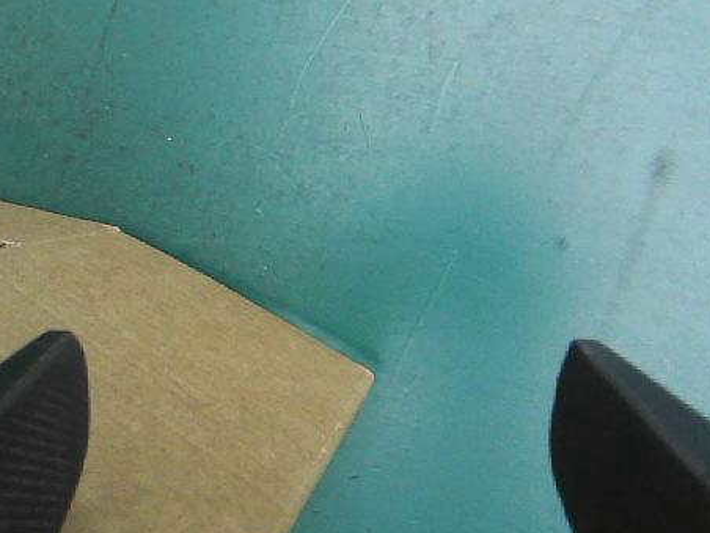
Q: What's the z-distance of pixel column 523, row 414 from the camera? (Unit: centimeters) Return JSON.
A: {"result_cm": 26.7}
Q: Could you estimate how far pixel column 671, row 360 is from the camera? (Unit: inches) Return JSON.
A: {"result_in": 10.1}
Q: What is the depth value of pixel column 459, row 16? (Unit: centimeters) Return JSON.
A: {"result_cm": 25.2}
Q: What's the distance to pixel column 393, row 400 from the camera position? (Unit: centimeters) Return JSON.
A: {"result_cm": 27.2}
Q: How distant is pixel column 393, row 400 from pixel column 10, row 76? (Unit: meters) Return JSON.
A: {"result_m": 0.182}
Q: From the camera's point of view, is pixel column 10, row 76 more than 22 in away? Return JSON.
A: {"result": false}
